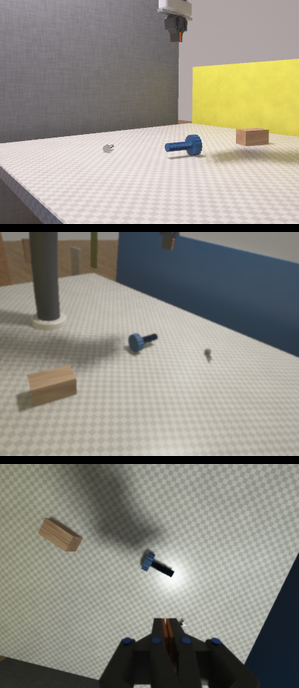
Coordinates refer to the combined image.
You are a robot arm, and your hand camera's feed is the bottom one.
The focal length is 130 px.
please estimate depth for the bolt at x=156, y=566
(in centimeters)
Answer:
31.3cm
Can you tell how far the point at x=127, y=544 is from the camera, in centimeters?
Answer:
33.4cm
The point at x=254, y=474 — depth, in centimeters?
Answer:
28.9cm
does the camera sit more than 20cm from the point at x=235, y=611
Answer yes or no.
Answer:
Yes
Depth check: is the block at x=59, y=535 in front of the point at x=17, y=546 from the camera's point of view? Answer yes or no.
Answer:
Yes
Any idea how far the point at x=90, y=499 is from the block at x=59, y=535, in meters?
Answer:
0.117m
